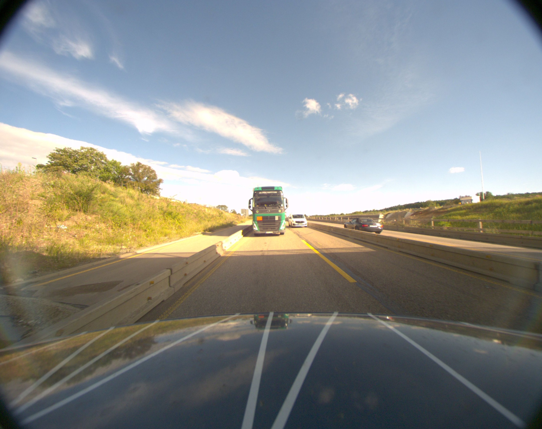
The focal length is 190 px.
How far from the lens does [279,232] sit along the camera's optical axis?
14391 millimetres

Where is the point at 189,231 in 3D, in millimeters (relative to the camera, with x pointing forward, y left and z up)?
(16119, 6973, -1287)

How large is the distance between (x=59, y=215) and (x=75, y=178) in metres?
5.40

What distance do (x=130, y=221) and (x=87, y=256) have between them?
812 centimetres

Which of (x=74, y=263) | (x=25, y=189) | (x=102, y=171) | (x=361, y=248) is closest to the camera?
(x=74, y=263)

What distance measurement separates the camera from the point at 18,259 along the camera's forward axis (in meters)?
6.42

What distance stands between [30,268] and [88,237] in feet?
21.6

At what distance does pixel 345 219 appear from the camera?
3304 centimetres

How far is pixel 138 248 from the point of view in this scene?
9.62m

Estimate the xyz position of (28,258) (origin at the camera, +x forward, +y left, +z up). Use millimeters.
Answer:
(6121, 7840, -1337)

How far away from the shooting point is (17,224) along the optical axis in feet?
30.4

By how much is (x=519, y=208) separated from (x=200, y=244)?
58486 millimetres

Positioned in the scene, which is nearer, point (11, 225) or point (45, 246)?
point (45, 246)

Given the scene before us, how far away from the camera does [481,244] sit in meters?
10.2

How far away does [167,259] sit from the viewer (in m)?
7.86

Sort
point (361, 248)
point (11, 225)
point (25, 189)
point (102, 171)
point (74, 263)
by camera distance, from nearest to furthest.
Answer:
point (74, 263)
point (361, 248)
point (11, 225)
point (25, 189)
point (102, 171)

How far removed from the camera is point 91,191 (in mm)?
12704

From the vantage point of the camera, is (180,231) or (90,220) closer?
(90,220)

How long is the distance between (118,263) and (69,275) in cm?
157

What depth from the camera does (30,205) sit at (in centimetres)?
999

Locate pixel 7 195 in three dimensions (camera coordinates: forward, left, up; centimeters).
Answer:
(1047, 1456, 118)

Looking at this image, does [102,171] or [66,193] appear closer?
[66,193]

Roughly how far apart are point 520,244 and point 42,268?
64.8 feet
